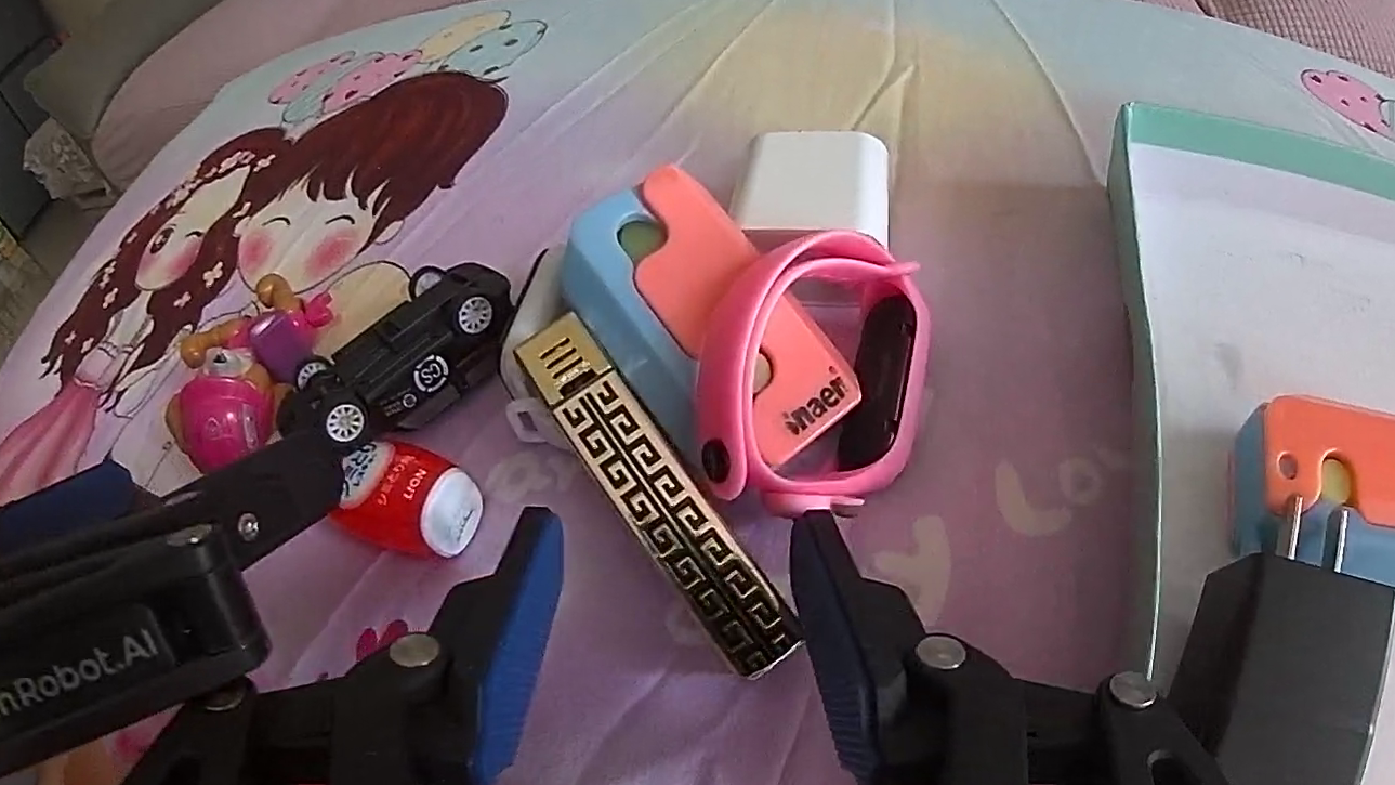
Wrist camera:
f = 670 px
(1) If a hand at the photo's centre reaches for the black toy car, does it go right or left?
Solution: left
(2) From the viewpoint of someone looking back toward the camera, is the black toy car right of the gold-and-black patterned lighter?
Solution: yes
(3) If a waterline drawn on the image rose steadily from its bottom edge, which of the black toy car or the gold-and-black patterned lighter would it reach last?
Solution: the black toy car
